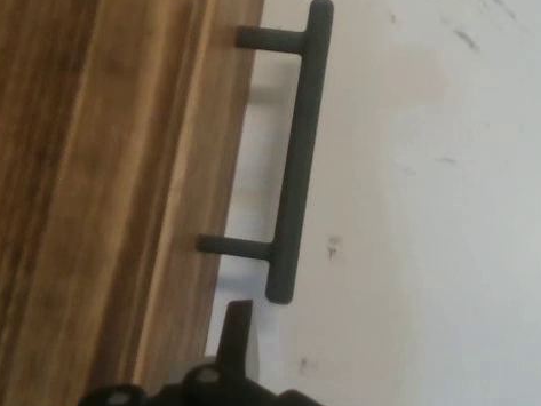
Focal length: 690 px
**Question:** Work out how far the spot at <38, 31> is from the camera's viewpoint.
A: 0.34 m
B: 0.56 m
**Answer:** A

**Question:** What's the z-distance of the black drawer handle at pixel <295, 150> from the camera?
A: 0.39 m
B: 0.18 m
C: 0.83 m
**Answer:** A

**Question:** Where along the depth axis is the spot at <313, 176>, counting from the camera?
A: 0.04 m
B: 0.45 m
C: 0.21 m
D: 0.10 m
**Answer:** B

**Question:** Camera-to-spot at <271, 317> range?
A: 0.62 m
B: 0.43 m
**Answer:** B

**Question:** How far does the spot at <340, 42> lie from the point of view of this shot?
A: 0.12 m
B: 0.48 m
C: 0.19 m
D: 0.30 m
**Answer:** B

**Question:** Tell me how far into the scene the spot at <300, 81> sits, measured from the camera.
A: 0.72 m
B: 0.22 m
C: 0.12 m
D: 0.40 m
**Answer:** D

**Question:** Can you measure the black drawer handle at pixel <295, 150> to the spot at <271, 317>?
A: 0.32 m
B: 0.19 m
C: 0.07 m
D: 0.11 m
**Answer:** D

